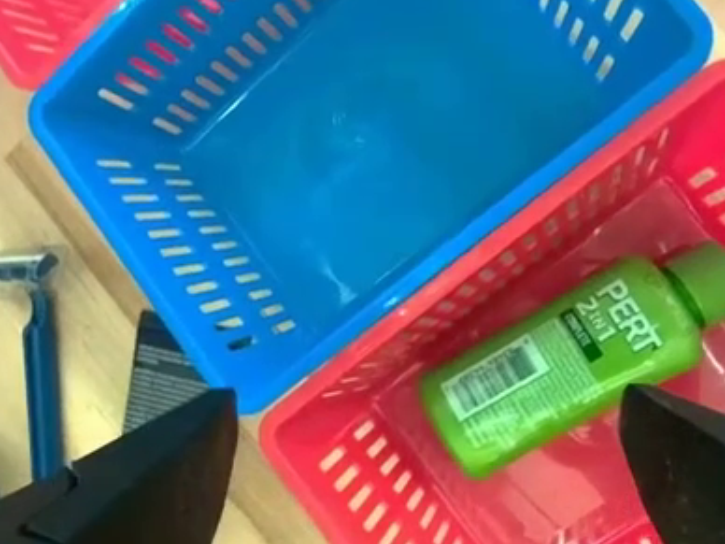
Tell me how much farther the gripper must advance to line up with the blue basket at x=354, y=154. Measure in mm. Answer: 121
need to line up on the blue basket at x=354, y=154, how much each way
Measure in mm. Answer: left: 22 / up: 34
